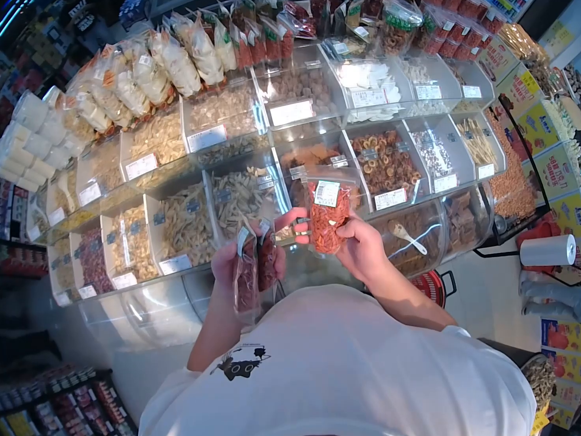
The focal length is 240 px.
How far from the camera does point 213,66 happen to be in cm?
43.8

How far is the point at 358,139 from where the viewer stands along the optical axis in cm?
66.6

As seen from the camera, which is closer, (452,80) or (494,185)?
(452,80)

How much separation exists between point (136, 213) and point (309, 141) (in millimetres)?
559

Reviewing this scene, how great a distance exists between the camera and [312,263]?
91.0 centimetres

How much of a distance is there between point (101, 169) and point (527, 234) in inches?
113.84

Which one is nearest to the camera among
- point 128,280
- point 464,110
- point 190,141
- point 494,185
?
point 190,141

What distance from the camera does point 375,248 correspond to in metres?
0.33

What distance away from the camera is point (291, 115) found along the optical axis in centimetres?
51.9

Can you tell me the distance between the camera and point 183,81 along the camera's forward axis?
442mm

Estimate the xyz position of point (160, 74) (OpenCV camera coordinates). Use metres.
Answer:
(-0.309, -0.333, 0.434)

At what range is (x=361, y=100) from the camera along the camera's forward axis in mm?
522

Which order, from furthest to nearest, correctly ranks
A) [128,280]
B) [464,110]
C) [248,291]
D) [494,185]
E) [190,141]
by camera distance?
[494,185]
[464,110]
[128,280]
[190,141]
[248,291]

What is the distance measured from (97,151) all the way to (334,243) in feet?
2.54

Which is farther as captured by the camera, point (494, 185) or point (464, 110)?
point (494, 185)

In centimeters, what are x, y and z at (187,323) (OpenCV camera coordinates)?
(-41.0, 40.5, 82.0)

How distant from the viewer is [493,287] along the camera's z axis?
1.39 m

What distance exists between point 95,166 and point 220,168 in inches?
17.81

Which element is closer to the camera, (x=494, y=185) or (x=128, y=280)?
(x=128, y=280)

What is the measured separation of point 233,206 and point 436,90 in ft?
2.14

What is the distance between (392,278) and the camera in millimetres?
342

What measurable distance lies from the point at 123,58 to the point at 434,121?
0.97 metres

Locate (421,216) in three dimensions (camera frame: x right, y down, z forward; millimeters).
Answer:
(515, -8, 859)
